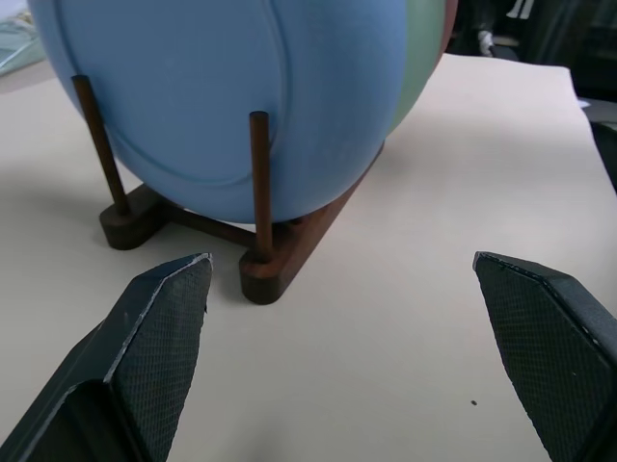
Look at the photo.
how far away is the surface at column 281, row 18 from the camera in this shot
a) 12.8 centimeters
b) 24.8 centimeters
a
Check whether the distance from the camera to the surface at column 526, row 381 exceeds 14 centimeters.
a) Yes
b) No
b
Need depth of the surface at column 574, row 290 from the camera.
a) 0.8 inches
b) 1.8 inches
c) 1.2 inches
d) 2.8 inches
d
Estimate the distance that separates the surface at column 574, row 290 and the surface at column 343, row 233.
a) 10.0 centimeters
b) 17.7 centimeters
b
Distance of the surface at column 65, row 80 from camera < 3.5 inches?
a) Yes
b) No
b
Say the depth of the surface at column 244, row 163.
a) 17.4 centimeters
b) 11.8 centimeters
a
